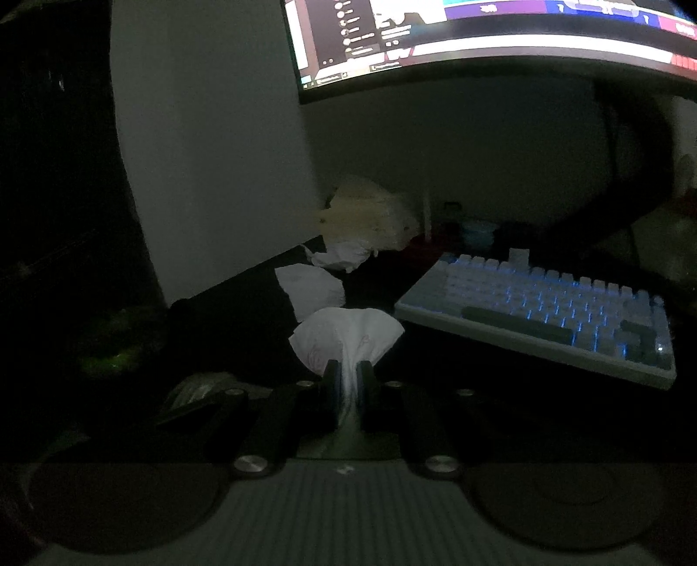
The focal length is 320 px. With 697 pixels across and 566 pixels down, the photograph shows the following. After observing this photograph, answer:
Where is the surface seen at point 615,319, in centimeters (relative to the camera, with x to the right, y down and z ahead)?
(26.9, 3.0, 24.7)

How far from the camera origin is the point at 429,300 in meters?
0.35

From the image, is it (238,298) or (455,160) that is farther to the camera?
(455,160)

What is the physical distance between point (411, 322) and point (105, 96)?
1.14 meters

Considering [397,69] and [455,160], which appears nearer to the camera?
[397,69]

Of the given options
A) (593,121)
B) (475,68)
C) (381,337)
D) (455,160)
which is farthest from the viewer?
(455,160)

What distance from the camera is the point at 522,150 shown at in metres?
0.43

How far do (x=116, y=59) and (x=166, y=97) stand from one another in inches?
10.49

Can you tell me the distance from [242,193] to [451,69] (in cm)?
71.6

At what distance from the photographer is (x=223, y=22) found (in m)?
0.59

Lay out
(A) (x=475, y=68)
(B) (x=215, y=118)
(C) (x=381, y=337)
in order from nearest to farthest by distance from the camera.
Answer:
(C) (x=381, y=337), (A) (x=475, y=68), (B) (x=215, y=118)

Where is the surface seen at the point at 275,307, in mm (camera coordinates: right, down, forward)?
(-92, 22, 403)

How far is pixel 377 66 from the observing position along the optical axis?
0.28m

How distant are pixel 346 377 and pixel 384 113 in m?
0.56

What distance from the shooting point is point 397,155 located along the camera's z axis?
56.5 centimetres

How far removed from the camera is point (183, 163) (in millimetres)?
890

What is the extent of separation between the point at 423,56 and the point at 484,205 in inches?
12.49

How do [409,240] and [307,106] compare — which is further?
[307,106]

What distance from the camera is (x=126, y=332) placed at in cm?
34.8

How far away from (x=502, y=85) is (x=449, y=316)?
37.8 centimetres

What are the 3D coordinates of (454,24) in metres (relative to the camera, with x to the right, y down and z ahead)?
(0.096, -0.242, 0.211)

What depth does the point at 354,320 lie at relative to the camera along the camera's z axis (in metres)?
0.14

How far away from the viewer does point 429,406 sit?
3.08 inches
